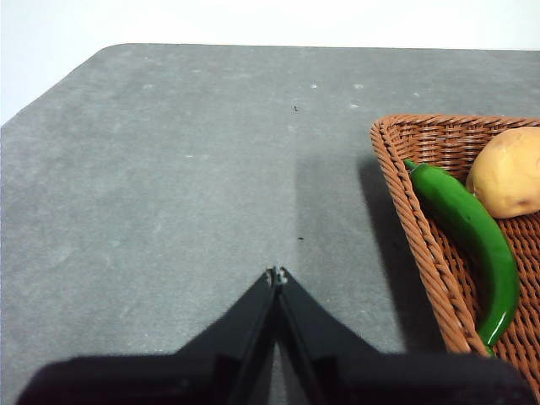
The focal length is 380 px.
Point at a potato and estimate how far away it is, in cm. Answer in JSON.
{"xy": [503, 177], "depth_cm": 27.4}
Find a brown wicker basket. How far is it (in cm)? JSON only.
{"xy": [445, 141], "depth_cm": 33.9}
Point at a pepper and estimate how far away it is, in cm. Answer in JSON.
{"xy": [454, 208], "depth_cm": 27.2}
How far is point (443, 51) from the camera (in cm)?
69.3
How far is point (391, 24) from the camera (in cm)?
68.7
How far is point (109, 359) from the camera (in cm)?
5.6
